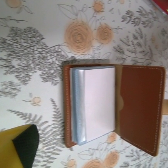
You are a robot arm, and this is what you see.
- side offset from the gripper to the pale top sheet @ column 94, row 102 (cm): left 1.3
- fingers to the pale top sheet @ column 94, row 102 forward along the approach axis (cm): 8.9
